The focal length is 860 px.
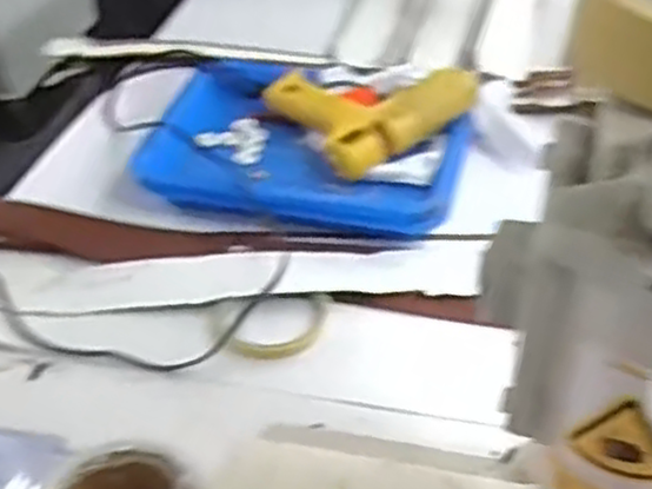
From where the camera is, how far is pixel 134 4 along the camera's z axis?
115.7 centimetres

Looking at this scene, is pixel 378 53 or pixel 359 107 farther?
pixel 378 53

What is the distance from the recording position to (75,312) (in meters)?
0.702

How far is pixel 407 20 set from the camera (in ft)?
3.376

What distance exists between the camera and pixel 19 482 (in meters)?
0.571

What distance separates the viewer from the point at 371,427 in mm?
613

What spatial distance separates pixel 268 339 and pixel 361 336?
0.071m

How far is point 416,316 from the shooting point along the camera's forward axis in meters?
0.679

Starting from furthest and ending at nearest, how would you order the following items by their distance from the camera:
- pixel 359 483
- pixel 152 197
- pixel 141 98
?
1. pixel 141 98
2. pixel 152 197
3. pixel 359 483

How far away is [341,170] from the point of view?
77.3 centimetres

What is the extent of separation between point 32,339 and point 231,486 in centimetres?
25.9

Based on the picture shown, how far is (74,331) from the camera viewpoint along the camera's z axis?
0.690 metres

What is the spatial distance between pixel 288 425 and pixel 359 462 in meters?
0.109

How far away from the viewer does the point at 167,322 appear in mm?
695

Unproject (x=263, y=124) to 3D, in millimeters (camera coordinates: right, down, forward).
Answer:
(-57, -113, 865)

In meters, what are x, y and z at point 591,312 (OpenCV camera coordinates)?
(0.086, 0.022, 0.269)

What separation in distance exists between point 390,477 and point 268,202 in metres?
0.327

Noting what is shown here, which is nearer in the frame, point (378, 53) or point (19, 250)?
point (19, 250)

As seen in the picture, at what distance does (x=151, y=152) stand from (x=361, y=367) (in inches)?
11.05

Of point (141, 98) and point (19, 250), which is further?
point (141, 98)

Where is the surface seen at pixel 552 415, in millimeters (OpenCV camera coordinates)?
(83, 63, 306)

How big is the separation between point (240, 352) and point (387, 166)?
223mm

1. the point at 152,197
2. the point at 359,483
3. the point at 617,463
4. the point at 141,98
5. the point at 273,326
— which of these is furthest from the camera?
the point at 141,98
